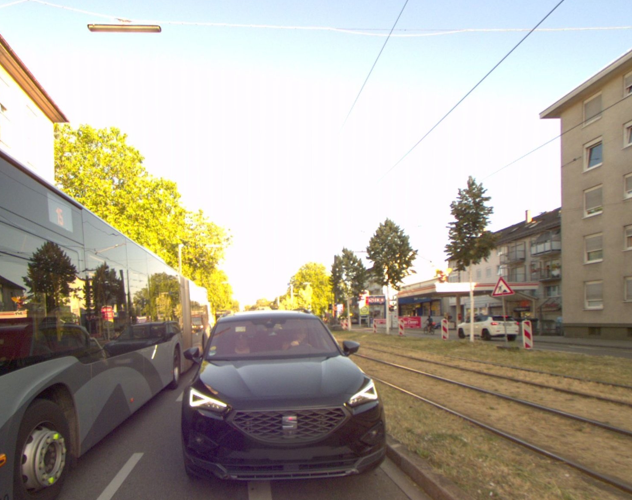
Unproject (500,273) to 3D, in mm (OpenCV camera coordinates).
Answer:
(24579, 3908, 60662)

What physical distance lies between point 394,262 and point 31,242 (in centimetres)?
2613

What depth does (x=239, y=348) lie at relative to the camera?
425cm

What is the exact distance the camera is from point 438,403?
738 centimetres

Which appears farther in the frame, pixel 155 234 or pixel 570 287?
pixel 155 234

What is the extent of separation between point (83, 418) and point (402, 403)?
5539 mm

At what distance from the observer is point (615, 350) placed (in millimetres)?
20282

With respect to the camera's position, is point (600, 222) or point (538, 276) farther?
point (538, 276)

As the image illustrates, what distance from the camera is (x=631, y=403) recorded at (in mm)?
7807

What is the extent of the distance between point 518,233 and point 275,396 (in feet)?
203

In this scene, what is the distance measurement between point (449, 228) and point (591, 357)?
7.35m

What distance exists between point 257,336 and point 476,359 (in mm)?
12487

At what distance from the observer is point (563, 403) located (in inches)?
305

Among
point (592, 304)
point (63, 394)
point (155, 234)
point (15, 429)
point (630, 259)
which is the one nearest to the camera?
point (15, 429)

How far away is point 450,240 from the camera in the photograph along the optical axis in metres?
19.5

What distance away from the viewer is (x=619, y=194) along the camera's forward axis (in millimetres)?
25550

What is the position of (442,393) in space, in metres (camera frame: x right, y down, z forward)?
(2.51, 2.99, 8.31)

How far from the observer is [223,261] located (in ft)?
159

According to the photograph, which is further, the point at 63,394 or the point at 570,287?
the point at 570,287

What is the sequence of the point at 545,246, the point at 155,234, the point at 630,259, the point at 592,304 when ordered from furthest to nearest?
the point at 545,246, the point at 155,234, the point at 592,304, the point at 630,259

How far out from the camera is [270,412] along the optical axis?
2.93 metres

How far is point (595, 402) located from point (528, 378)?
114 inches

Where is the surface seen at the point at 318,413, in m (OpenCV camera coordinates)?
(0.01, 1.28, 2.95)
